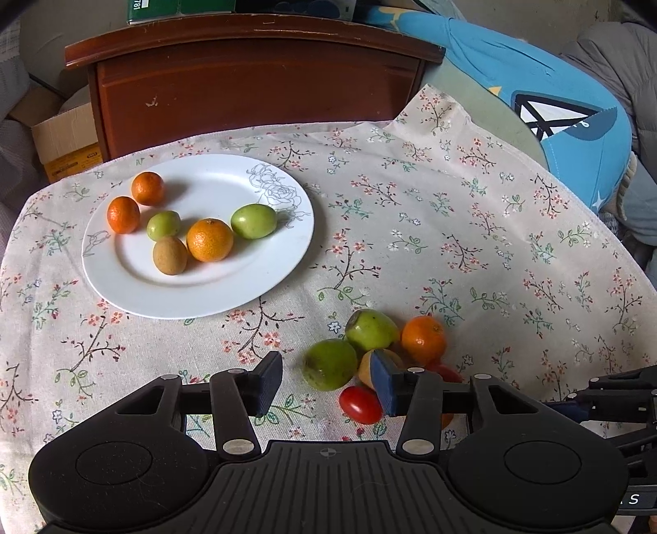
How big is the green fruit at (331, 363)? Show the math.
Real size ≈ 3.3 cm
Edges: (302, 371), (356, 358)
Apparent size = √((356 − 302)² + (371 − 358)²) = 56 px
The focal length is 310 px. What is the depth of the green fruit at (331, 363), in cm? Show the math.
Distance from the camera = focal length × real size ÷ apparent size = 310 × 3.3 ÷ 56 = 18.3 cm
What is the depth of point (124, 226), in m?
0.210
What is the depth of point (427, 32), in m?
0.354
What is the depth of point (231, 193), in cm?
27.8
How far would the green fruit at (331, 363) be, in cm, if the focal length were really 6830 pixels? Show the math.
Distance from the camera = focal length × real size ÷ apparent size = 6830 × 3.3 ÷ 56 = 402.5 cm
